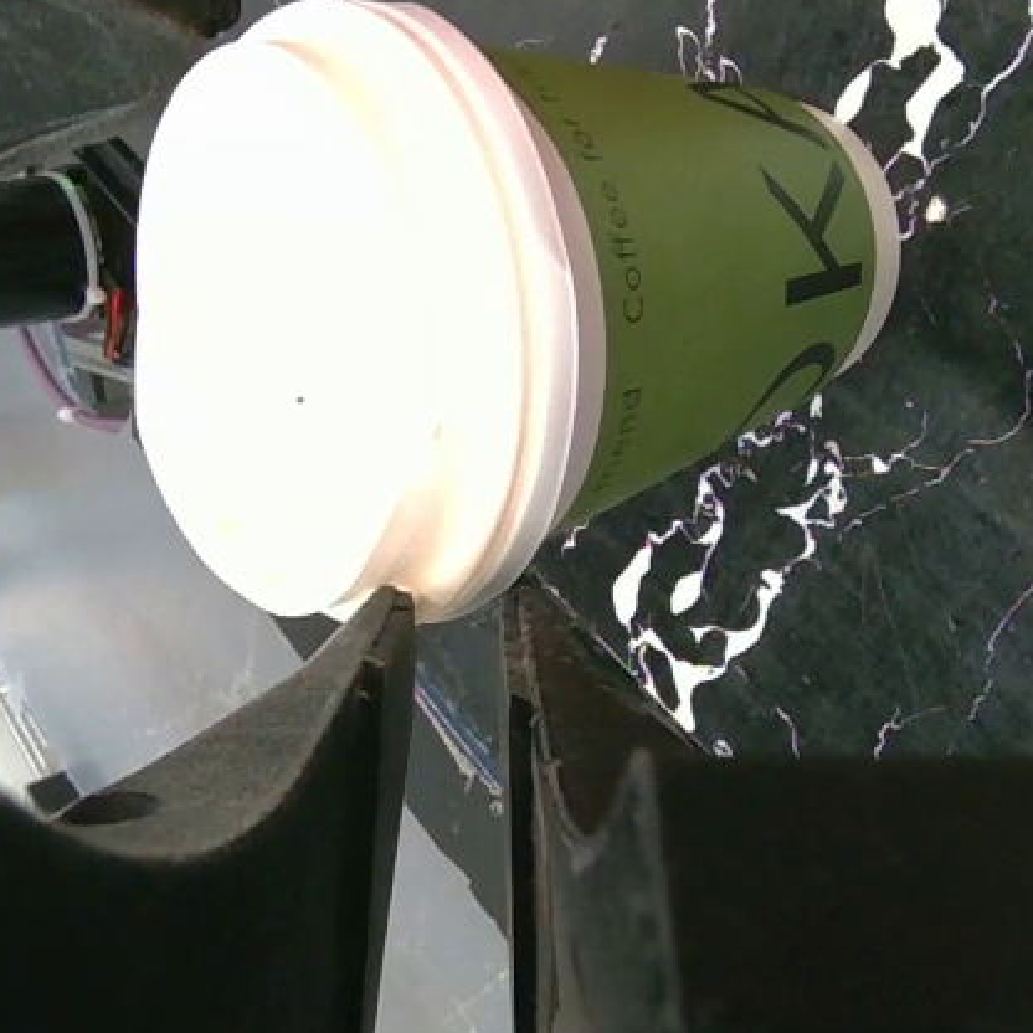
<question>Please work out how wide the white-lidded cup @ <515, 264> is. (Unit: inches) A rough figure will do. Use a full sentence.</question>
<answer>The white-lidded cup @ <515, 264> is roughly 3 inches across.</answer>
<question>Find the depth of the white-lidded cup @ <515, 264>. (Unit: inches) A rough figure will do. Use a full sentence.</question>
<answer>The white-lidded cup @ <515, 264> has a depth from the camera of 5 inches.</answer>
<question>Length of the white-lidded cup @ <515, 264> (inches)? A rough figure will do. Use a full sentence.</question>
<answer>The object referred to as the white-lidded cup @ <515, 264> is roughly 5 inches long.</answer>
